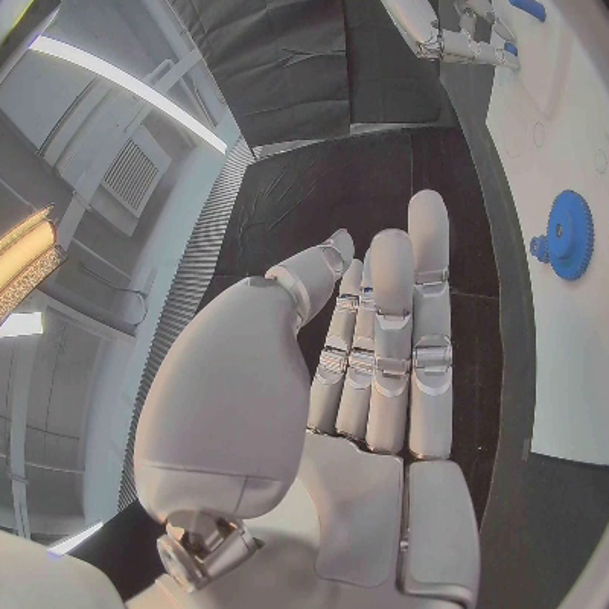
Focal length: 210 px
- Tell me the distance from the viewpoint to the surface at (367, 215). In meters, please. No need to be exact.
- 0.86 meters.
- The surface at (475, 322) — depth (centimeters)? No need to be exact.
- 59 centimeters.
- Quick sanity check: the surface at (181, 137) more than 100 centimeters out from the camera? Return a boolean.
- True
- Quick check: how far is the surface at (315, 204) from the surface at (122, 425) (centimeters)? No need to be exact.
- 161 centimeters.
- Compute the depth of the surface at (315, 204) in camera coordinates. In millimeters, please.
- 992 millimeters.
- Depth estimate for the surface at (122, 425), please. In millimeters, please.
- 930 millimeters.
